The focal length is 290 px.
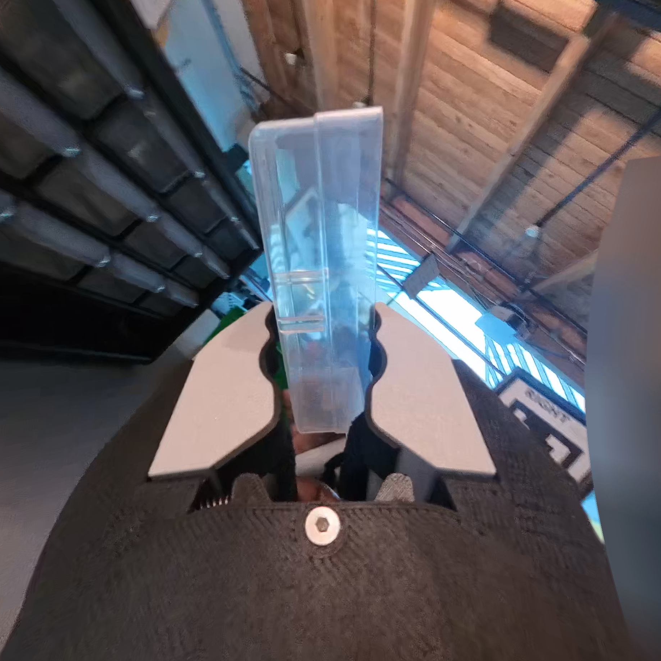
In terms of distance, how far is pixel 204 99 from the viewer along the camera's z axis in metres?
4.527

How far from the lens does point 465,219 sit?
11.761ft

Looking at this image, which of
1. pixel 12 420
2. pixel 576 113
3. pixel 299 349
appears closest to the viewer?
pixel 299 349

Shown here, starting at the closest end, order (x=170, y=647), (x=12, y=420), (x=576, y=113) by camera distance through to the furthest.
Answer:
(x=170, y=647) → (x=12, y=420) → (x=576, y=113)

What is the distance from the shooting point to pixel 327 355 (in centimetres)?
12.8

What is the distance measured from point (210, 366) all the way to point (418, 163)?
4.553m

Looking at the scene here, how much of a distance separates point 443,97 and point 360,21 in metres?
1.152

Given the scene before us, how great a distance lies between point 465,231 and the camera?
4.134 meters

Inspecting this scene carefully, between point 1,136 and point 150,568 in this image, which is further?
point 1,136

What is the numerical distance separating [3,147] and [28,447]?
0.527ft

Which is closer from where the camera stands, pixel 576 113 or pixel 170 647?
pixel 170 647

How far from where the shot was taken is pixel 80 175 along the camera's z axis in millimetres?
162

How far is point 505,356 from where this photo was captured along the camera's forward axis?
4.569 meters

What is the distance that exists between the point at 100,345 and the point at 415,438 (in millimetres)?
299

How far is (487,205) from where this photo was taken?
11.549 ft

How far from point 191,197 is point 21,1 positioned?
120mm

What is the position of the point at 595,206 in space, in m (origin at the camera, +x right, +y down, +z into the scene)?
(2.344, -1.102, 2.598)

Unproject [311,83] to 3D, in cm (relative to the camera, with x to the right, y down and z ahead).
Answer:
(-28.8, -362.1, 417.7)

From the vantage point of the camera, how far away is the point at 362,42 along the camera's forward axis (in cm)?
306.5

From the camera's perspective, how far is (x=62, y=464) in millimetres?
175

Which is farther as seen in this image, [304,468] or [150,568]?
[304,468]

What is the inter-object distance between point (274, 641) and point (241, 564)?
1.0cm

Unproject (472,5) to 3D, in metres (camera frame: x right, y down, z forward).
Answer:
(1.058, -2.432, 2.152)
